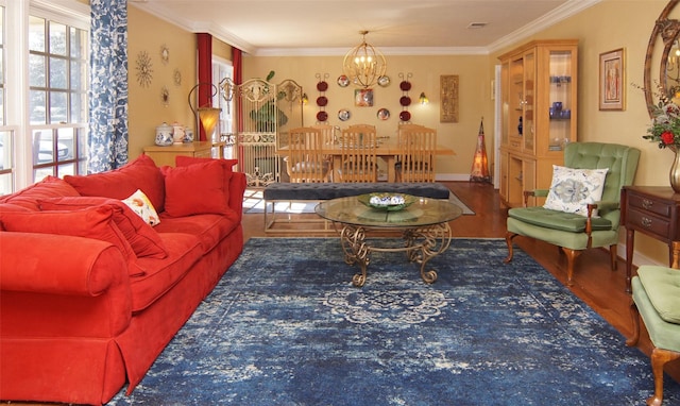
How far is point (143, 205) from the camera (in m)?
3.957
